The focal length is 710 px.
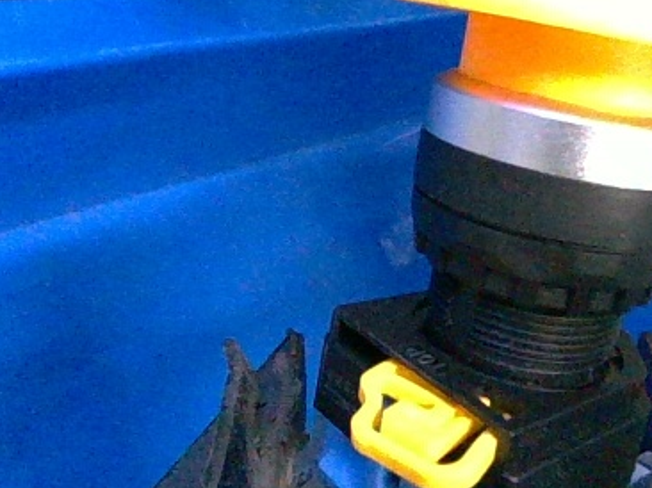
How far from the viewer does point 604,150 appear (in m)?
0.07

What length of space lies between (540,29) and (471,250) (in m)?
0.02

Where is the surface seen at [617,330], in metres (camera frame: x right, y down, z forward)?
(0.034, 0.010, 0.080)

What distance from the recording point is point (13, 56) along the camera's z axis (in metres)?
0.18

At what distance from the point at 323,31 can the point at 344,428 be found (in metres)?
0.20

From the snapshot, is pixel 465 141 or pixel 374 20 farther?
pixel 374 20

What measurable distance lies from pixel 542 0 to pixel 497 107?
11mm

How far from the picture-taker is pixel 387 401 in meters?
0.08

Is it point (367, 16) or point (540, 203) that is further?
point (367, 16)

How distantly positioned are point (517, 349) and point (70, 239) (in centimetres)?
28.4

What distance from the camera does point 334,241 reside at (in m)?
0.42

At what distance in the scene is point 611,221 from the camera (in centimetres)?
6.7

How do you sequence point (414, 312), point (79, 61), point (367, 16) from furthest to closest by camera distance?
point (367, 16), point (79, 61), point (414, 312)

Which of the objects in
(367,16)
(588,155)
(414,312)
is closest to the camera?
(588,155)

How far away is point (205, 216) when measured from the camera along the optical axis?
372 mm

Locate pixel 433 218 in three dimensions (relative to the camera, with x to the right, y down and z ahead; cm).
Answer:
(1.2, -0.3, 7.7)

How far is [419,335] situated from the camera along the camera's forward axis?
0.273ft

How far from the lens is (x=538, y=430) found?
71mm

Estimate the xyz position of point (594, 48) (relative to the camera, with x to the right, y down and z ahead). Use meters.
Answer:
(0.026, -0.019, 0.065)

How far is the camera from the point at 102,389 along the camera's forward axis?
324 mm

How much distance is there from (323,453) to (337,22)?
206 mm

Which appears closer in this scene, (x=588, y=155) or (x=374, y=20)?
(x=588, y=155)
